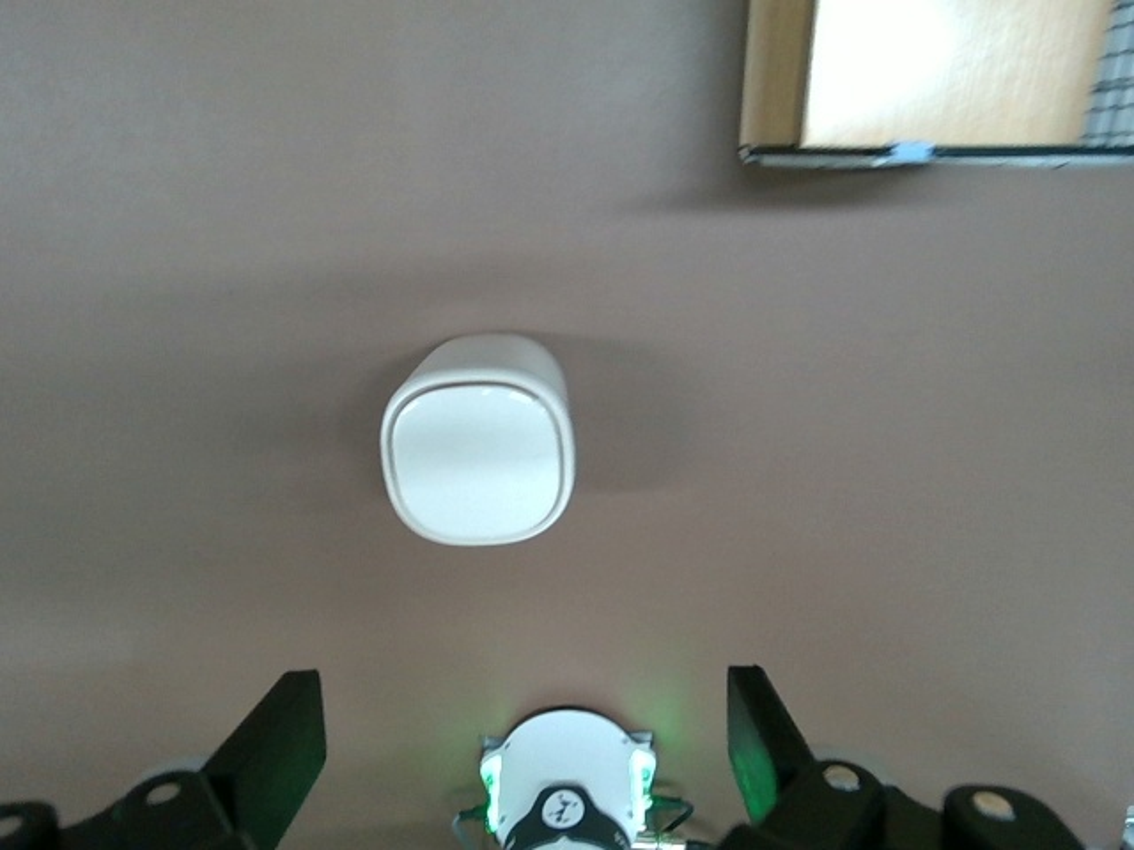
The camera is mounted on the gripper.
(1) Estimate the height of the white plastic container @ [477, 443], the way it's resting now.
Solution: 139 mm
